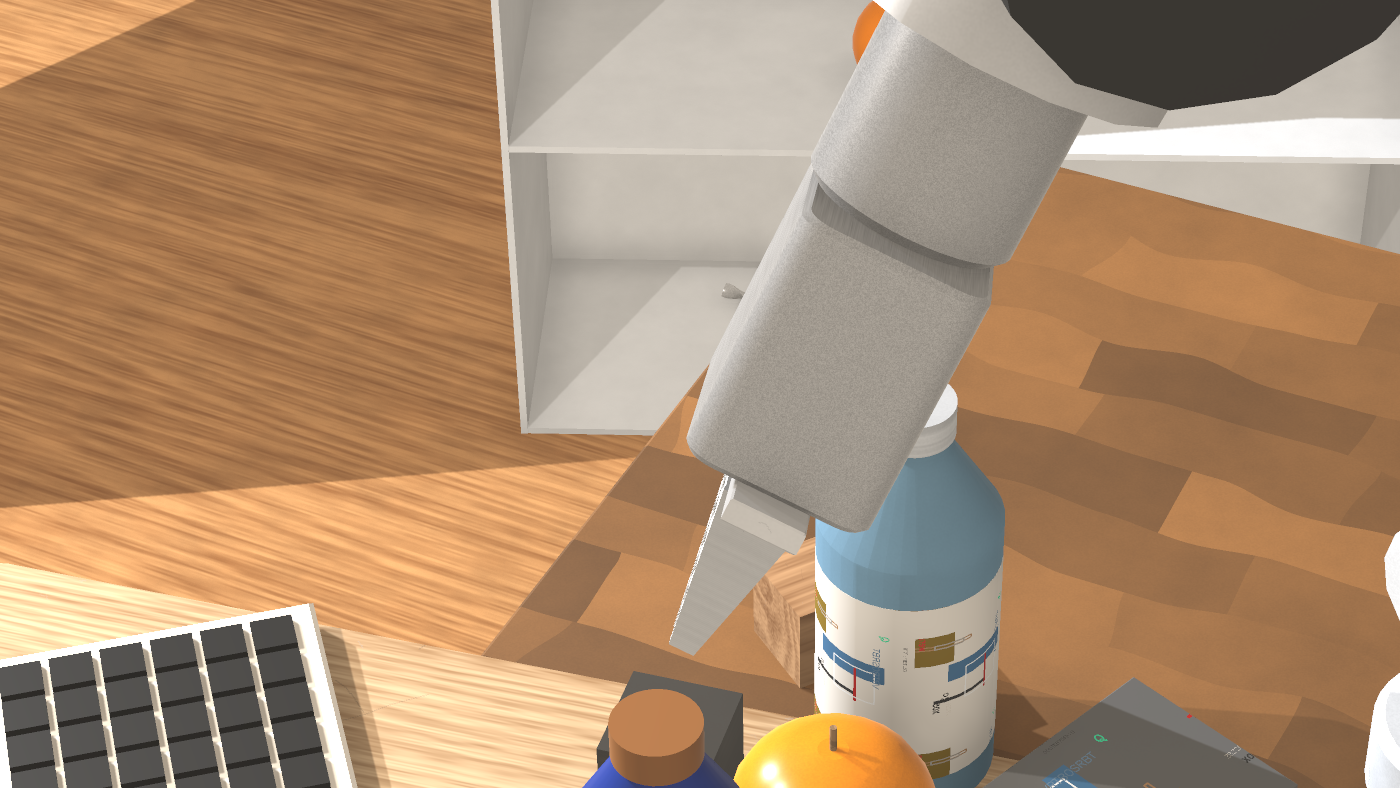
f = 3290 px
**Question:** I want to know how far the bottle @ column 918, row 608 is from the camera. [metres]
**Answer:** 1.12

**Question:** Compute the depth of the point at column 753, row 238 in camera coordinates. [metres]
**Answer:** 2.79

**Question:** How far is the point at column 630, row 179 from where the picture was taken (metres)?
**Answer:** 2.75

**Question:** How far from the camera would you say the point at column 812, row 673 is (metres)?
**Answer:** 1.24

**Question:** how much farther is the point at column 142, row 157 compared to the point at column 13, row 784
[metres]
**Answer:** 1.77

